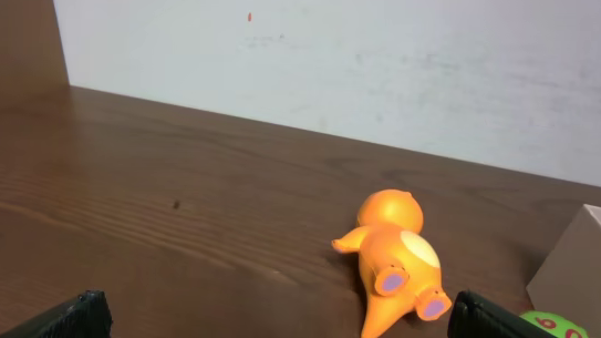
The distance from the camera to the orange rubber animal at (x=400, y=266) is 0.268 metres.
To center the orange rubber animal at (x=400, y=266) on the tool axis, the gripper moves 0.095 metres to the right and 0.101 metres down.
